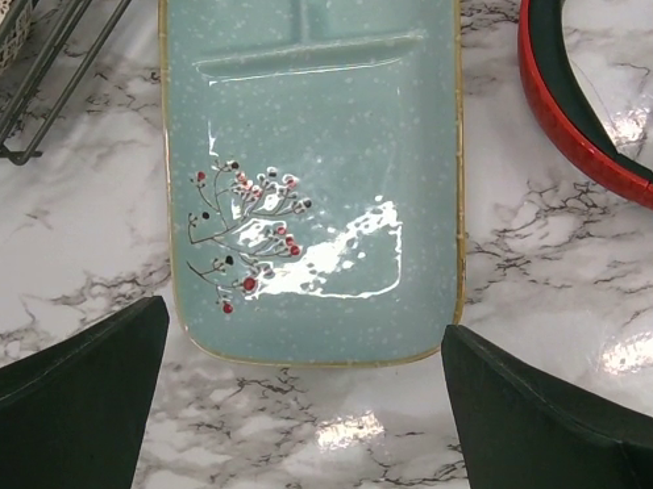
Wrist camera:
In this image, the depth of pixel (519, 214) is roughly 24.4 cm.
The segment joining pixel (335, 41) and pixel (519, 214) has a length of 11.9 cm.
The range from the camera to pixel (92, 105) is 28.3 cm.
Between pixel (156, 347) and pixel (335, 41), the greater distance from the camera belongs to pixel (335, 41).
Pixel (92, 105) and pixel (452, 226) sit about 20.4 cm from each other.
